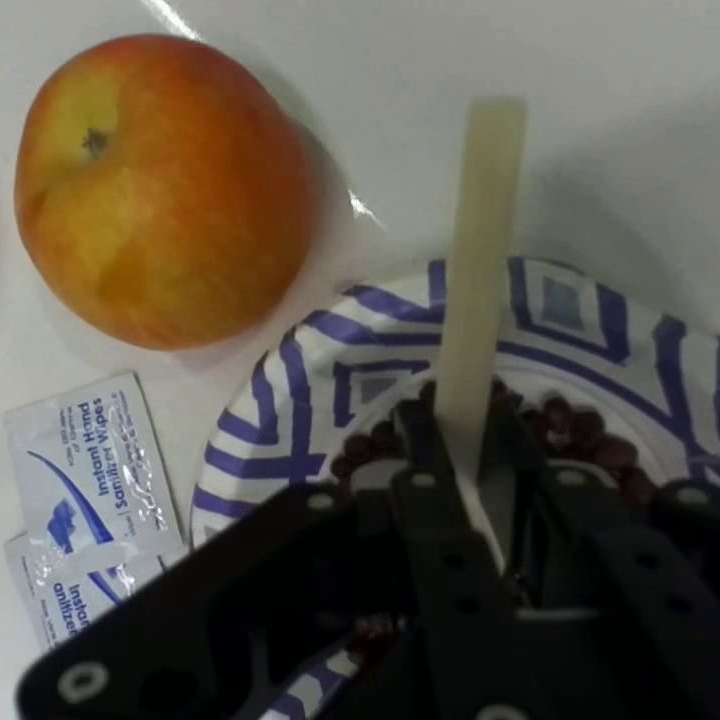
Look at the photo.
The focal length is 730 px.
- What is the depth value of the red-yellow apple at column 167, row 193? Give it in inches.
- That's 6.1 in.
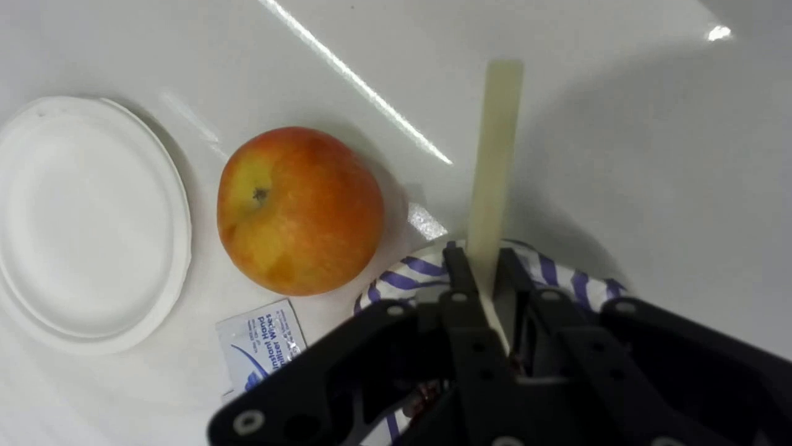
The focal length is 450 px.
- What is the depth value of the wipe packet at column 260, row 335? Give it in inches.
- That's 10.0 in.
